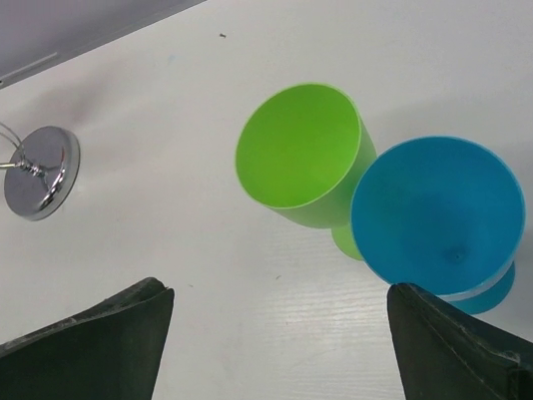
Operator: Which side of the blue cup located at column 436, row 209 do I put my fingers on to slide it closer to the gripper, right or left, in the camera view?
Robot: Right.
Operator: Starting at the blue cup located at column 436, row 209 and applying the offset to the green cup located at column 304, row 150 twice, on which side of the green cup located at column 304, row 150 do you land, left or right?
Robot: Left.
